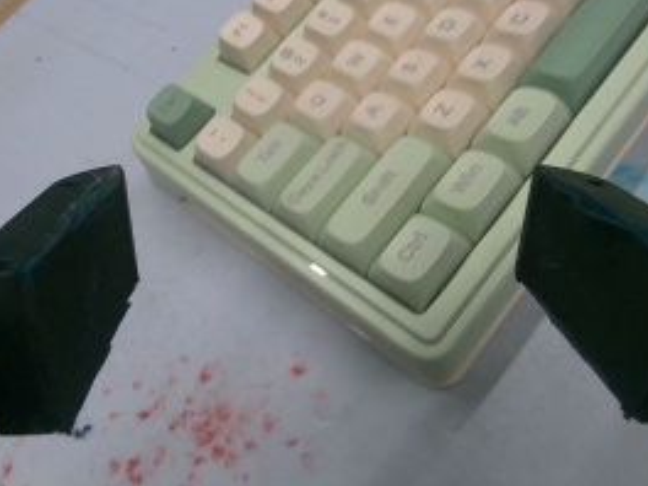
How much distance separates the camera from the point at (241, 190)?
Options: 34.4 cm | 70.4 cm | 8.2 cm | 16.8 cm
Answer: 16.8 cm
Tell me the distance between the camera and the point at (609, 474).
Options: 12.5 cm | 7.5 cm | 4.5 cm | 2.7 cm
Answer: 12.5 cm
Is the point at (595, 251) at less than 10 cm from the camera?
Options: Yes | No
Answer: Yes
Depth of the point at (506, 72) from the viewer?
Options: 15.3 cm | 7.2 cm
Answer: 15.3 cm
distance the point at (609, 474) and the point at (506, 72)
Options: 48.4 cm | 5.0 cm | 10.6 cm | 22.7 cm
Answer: 10.6 cm
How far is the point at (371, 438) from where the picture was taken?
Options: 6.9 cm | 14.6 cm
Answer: 14.6 cm
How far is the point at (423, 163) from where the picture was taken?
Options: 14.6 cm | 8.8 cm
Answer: 14.6 cm
